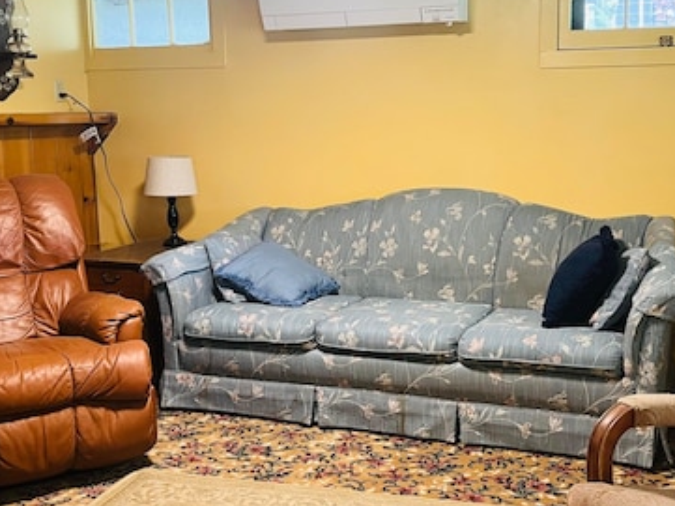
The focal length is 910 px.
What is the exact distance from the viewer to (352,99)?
15.1 ft

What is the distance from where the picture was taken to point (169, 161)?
15.2 feet

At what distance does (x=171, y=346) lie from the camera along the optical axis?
13.4ft

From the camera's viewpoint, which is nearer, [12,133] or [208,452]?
[208,452]

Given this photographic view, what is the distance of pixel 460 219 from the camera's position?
14.0ft

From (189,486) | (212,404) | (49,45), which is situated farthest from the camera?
(49,45)

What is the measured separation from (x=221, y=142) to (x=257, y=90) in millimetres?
356

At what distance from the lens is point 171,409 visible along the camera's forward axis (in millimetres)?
4136

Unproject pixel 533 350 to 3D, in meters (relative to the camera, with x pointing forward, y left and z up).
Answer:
(3.43, -0.75, -0.37)

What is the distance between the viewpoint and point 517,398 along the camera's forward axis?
3504mm

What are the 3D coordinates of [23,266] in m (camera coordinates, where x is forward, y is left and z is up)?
(3.88, 1.31, -0.05)

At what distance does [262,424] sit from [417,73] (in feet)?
6.07

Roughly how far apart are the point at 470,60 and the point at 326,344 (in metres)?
1.58

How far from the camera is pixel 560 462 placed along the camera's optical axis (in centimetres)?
343

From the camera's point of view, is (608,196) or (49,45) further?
(49,45)

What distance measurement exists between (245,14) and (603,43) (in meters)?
1.85

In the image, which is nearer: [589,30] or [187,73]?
[589,30]

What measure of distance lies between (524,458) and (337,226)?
1.57 meters

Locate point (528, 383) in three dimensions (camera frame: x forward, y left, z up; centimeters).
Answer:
(347, -74, -50)

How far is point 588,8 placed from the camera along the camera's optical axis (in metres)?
4.14

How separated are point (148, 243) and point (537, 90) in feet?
7.23

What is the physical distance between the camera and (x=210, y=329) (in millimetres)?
3962

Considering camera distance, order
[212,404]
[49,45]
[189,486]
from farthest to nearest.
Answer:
[49,45]
[212,404]
[189,486]
